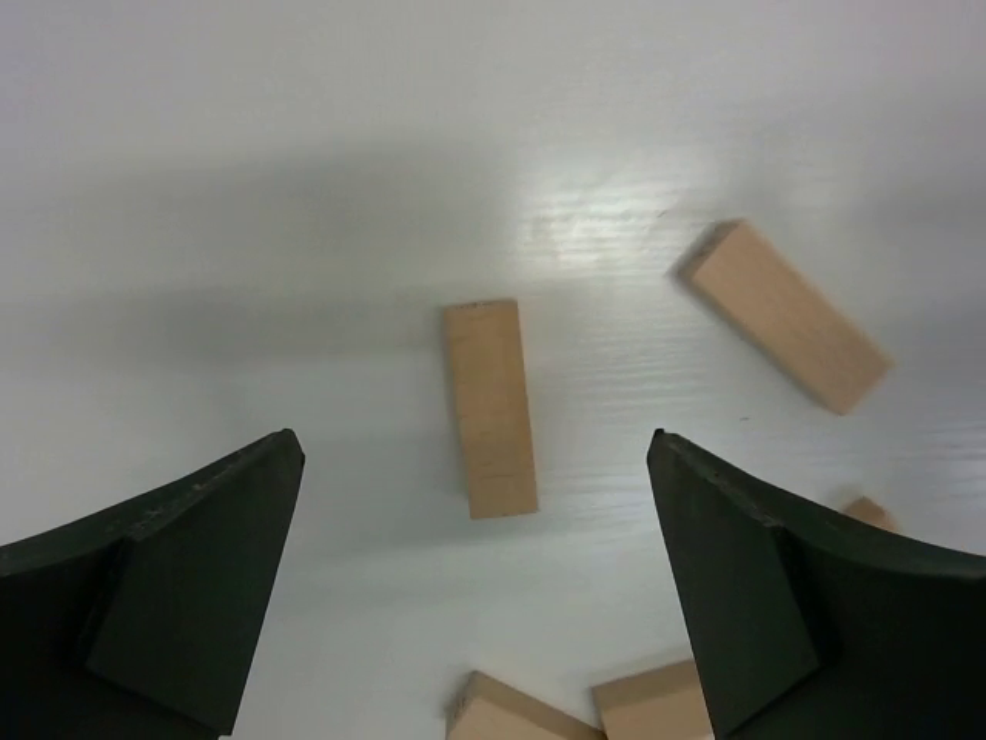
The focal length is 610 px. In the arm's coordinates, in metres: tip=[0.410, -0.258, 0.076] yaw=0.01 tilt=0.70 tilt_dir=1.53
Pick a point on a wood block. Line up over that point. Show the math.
Wood block: pixel (737, 270)
Going straight down, the gripper lands at: (470, 398)
Error right in the image ≈ 0.087 m
Error up in the image ≈ 0.042 m
Image right, in the arm's axes = (cos(yaw), sin(yaw)) = (cos(0.01), sin(0.01)) = (1.000, 0.010)
Image up, in the arm's axes = (-sin(yaw), cos(yaw)) = (-0.010, 1.000)
Move = error right × image right + error up × image up = 0.087 × (1.000, 0.010) + 0.042 × (-0.010, 1.000) = (0.087, 0.043) m
Goal = tip + move = (0.410, -0.258) + (0.087, 0.043) = (0.497, -0.215) m
Length of the move = √(0.087² + 0.043²) = 0.097 m
Lined up before the move (within 0.02 m)? 0.097 ≥ 0.02, so no
